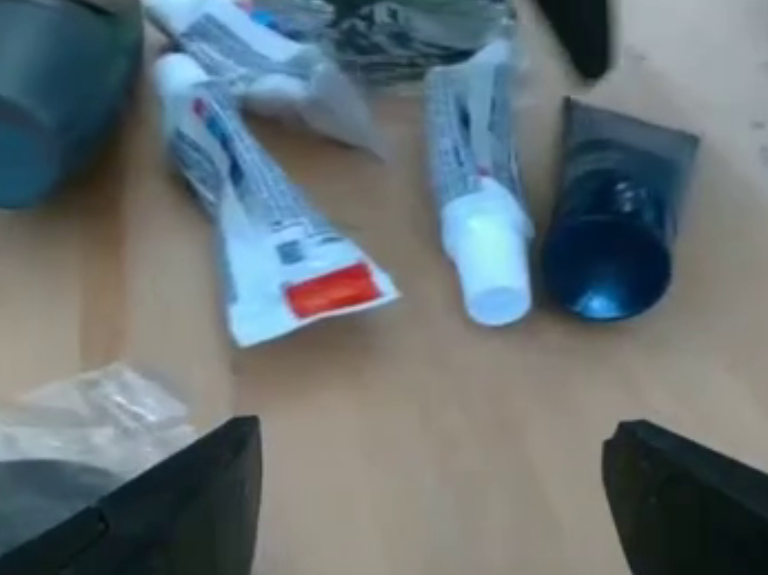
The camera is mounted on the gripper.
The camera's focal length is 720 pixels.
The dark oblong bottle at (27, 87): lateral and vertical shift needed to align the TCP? 82 millimetres to the left, 49 millimetres up.
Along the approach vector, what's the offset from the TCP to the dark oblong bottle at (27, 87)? 67 millimetres.
